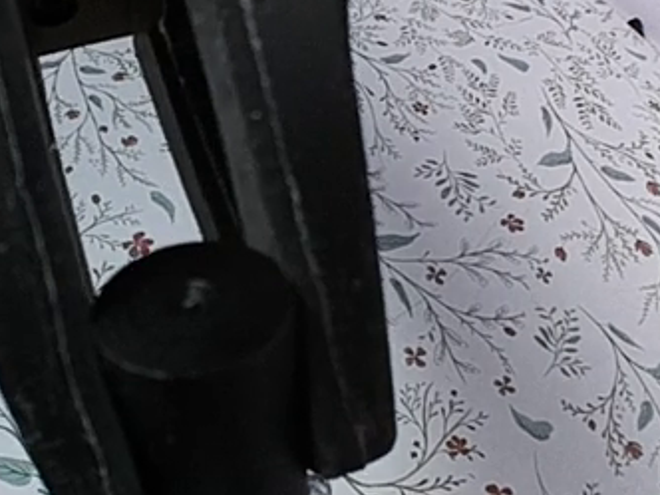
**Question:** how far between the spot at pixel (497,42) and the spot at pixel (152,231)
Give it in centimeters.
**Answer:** 38.7 cm.

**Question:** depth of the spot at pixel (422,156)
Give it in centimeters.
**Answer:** 48.9 cm.

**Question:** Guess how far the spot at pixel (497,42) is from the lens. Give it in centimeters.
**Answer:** 61.5 cm.

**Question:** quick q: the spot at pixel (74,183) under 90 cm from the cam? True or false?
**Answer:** True.

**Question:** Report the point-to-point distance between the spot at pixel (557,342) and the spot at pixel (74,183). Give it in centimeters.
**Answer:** 32.6 cm.

